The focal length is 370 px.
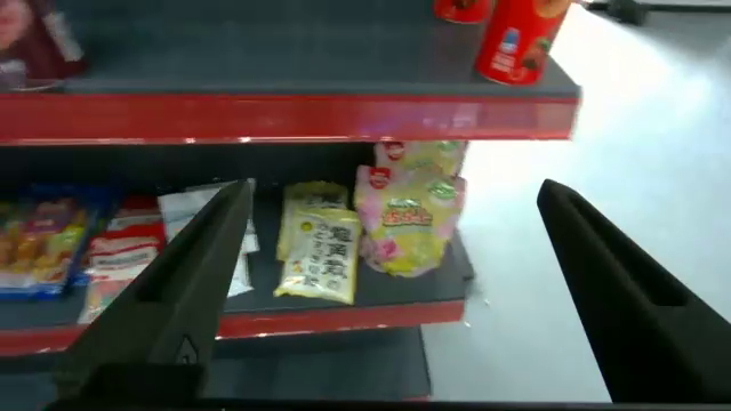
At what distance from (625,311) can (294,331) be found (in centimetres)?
62.8

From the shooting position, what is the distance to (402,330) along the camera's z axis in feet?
3.46

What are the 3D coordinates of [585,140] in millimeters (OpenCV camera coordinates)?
(1106, -331, 1937)

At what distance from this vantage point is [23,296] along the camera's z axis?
596mm

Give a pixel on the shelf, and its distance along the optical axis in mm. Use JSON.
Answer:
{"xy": [286, 117], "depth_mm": 317}

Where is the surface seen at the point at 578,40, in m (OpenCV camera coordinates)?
(1.415, -1.115, 2.558)

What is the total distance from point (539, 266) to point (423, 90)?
4.204 feet

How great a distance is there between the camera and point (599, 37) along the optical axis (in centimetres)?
261.4

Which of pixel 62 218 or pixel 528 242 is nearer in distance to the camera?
pixel 62 218

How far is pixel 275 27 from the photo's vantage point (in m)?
0.40

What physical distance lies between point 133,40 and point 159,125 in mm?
121

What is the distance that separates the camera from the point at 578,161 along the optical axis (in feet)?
6.06

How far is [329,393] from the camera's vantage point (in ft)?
3.09

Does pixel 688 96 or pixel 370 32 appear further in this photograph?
pixel 688 96

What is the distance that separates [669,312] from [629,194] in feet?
6.63

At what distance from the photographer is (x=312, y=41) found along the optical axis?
384 mm

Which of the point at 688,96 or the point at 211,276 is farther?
the point at 688,96

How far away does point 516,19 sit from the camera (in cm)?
31.2
